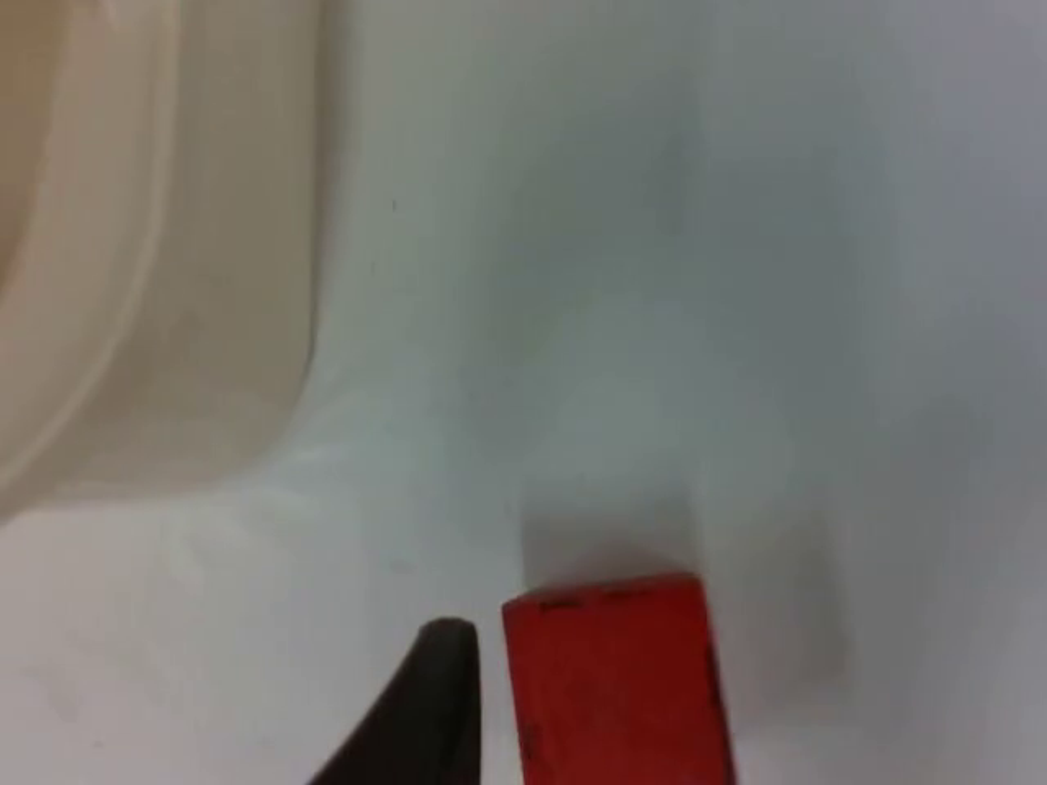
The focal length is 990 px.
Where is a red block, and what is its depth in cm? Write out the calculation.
Position in the image: (612, 661)
Opposite edges: (516, 704), (717, 677)
Apparent span = √((717 - 516)² + (704 - 677)²) = 203 px
Real span ≈ 4.7 cm
Depth = focal length · real span / apparent span = 990 · 4.7 / 203 = 22.9 cm
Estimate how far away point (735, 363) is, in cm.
29.1
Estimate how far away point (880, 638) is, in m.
0.272
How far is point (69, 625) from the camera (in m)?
0.304
